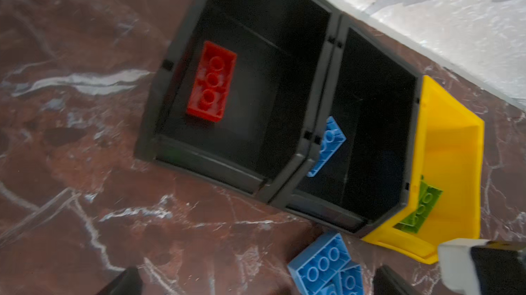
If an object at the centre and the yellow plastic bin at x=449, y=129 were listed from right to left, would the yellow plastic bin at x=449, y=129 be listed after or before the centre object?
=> Before.
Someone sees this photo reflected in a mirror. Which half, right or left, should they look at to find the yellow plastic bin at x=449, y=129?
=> Left.
